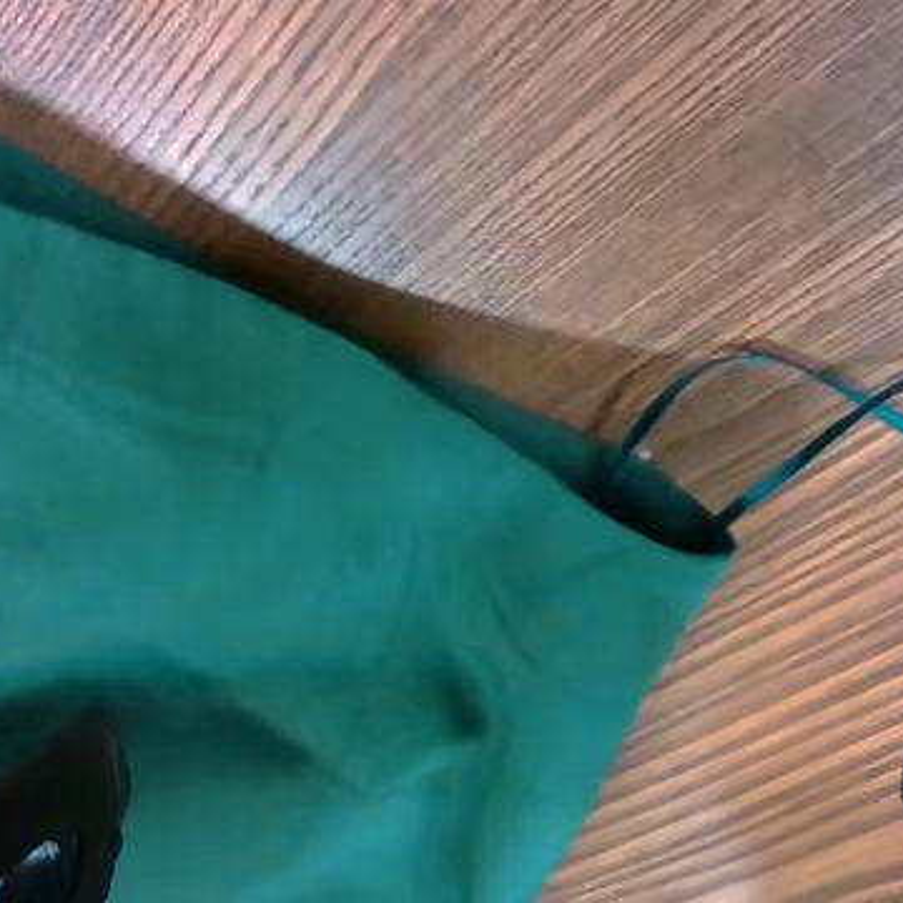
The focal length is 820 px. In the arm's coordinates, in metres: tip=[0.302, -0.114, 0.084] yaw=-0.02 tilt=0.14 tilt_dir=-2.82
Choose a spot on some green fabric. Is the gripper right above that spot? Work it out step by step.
Green fabric: at (104, 492)
Where the gripper would land: (593, 411)
Gap right in the picture: about -0.123 m
Gap up in the picture: about -0.030 m
Picture right, in the arm's axes = (cos(yaw), sin(yaw)) = (cos(-0.02), sin(-0.02)) = (1.000, -0.020)
Picture up, in the arm's axes = (-sin(yaw), cos(yaw)) = (0.020, 1.000)
Move = gap right * picture right + gap up * picture up = -0.123 * (1.000, -0.020) + (-0.030) * (0.020, 1.000) = (-0.124, -0.028) m
Target = tip + move = (0.302, -0.114) + (-0.124, -0.028) = (0.178, -0.142) m
Distance to move = sqrt((-0.124)^2 + (-0.028)^2) = 0.127 m
Lined up (within 0.02 m)? 0.127 >= 0.02, so no
